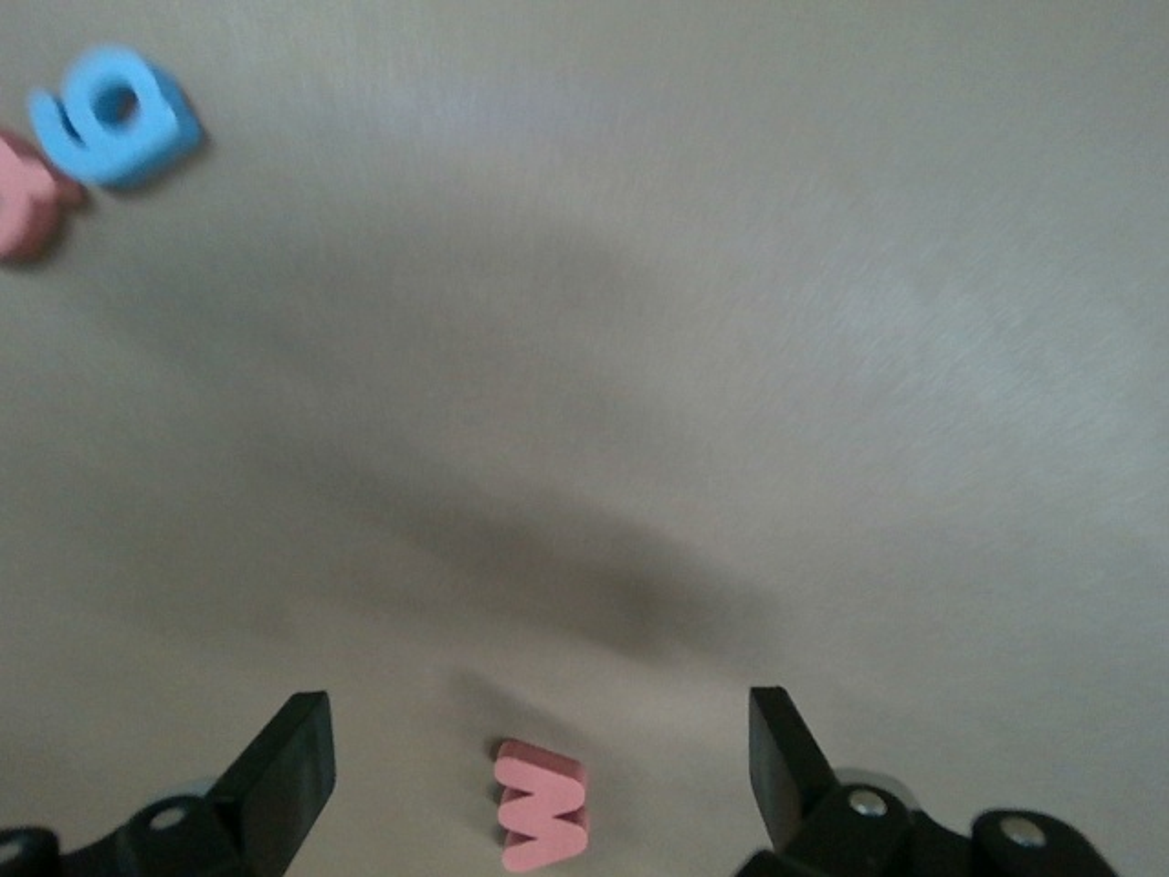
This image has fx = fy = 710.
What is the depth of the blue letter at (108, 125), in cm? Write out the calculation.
Physical span ≈ 3.5 cm
Edges: (55, 163), (174, 78)
Span in the image = sqrt((174 - 55)^2 + (163 - 78)^2) = 146 px
Distance = focal length * physical span / span in the image = 710 * 3.5 / 146 = 17.0 cm
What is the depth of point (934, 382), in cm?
16.7
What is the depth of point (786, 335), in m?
0.167
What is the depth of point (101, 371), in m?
0.182
